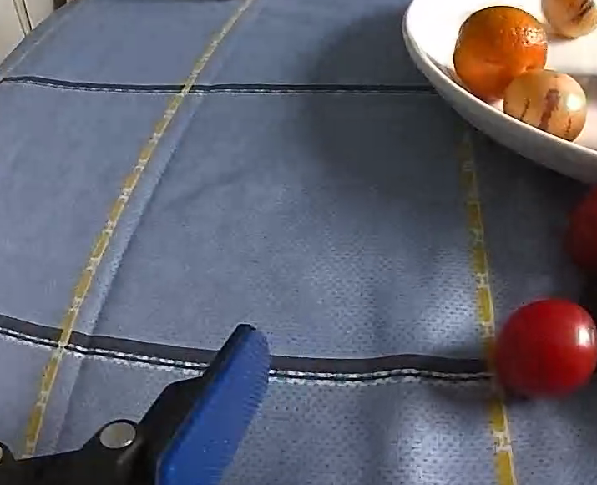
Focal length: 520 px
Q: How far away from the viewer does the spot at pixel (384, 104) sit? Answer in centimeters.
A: ~25.9 centimeters
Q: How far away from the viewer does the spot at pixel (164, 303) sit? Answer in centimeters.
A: ~19.1 centimeters
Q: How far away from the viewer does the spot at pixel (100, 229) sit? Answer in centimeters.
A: ~22.0 centimeters
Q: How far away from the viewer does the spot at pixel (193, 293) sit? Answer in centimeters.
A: ~19.3 centimeters
